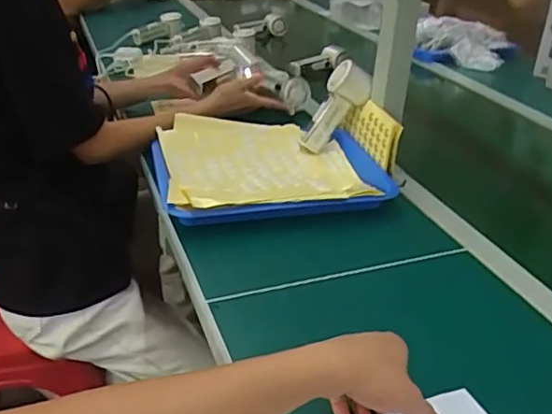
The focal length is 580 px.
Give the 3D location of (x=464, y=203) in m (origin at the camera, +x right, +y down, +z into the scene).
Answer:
(0.591, -0.012, 1.834)

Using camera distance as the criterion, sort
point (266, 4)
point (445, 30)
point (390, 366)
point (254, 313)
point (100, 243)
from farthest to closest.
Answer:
point (266, 4) → point (445, 30) → point (100, 243) → point (254, 313) → point (390, 366)

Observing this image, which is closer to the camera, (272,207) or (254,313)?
(254,313)

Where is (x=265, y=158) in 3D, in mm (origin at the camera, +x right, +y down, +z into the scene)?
(-18, -84, 1007)

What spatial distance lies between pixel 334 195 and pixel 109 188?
34.0 centimetres

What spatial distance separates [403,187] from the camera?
0.90 metres

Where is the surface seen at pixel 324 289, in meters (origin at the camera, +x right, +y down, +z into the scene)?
(0.058, 0.098, 0.698)

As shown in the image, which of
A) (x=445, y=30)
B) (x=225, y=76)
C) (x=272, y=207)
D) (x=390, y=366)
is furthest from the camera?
(x=445, y=30)

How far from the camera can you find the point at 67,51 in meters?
0.93

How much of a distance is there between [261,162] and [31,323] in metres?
0.46

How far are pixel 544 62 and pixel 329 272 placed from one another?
0.99 m

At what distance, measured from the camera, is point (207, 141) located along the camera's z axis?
3.158 feet

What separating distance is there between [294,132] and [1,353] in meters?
0.62

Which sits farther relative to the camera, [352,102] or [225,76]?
[225,76]

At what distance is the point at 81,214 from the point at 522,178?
126.0 cm

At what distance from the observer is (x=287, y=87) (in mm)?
1094

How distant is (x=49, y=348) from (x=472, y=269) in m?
0.66

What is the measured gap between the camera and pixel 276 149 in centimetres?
100.8

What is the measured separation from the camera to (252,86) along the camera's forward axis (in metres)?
1.08

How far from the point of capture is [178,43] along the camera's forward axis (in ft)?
4.92

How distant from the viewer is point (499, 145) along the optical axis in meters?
1.64

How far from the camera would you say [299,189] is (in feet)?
2.67

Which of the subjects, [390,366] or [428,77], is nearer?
[390,366]
